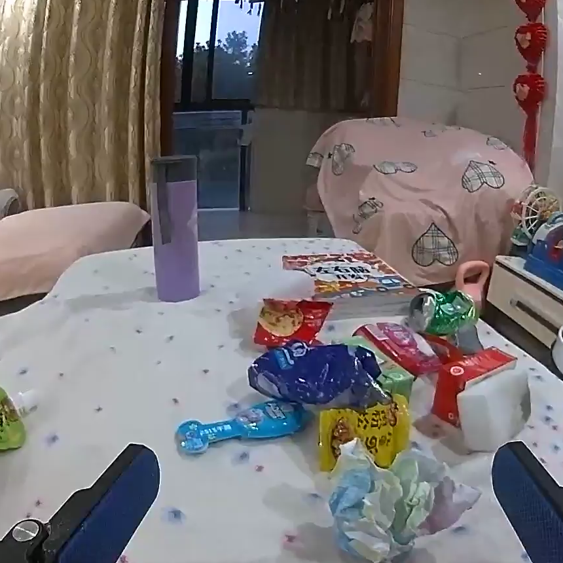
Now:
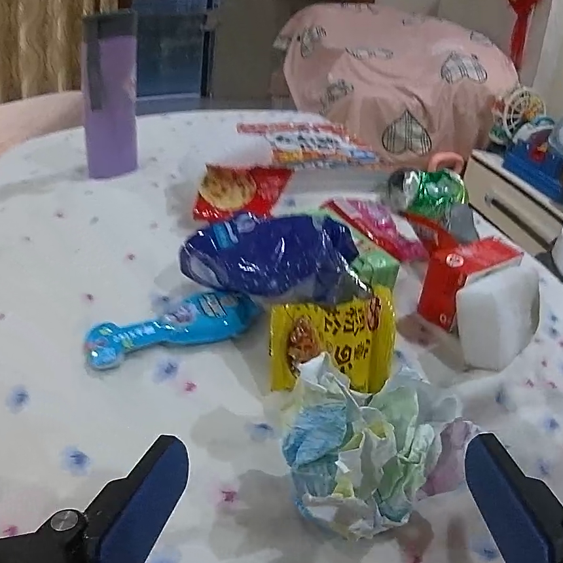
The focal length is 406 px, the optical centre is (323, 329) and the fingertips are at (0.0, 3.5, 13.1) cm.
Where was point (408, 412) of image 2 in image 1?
[411, 474]
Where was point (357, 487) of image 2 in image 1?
[377, 520]
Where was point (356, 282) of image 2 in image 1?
[380, 392]
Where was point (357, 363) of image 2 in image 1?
[381, 448]
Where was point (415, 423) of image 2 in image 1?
[416, 481]
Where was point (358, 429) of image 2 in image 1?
[378, 484]
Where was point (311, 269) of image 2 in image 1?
[348, 384]
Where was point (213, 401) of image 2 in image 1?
[277, 478]
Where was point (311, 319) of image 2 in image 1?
[348, 419]
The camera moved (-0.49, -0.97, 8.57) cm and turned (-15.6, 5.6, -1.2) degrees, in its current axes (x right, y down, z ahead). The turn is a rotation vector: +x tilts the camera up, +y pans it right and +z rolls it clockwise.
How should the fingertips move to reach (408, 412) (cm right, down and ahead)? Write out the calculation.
Same point in image 1: (411, 474)
Lens distortion: too large to triangulate
Depth by eye ≈ 14.3 cm
Right of the camera = (x - centre x) * depth / focal length = (408 - 323) * 14.3 / 406 = 3.0 cm
Down from the camera = (y - centre y) * depth / focal length = (412 - 329) * 14.3 / 406 = 2.9 cm
From the fingertips = (right, down, depth) - fingertips = (3.0, 2.9, 14.3) - (0.0, 3.5, 13.1) = (3.0, -0.6, 1.2) cm
Would closing now pinch that exact spot? maybe
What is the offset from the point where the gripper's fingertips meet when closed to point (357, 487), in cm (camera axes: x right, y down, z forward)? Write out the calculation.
Same point in image 1: (377, 520)
Lens distortion: too large to triangulate
Depth by eye ≈ 12.7 cm
Right of the camera ≈ 1.1 cm
Down from the camera ≈ 5.2 cm
From the fingertips = (right, down, depth) - fingertips = (1.1, 5.2, 12.7) - (0.0, 3.5, 13.1) = (1.1, 1.7, -0.4) cm
Would closing now pinch that exact spot? maybe
